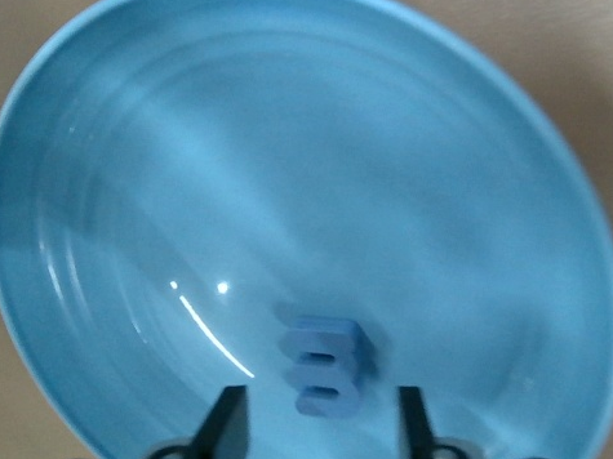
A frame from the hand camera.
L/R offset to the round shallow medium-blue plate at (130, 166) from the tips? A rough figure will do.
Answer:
6 cm left, approximately.
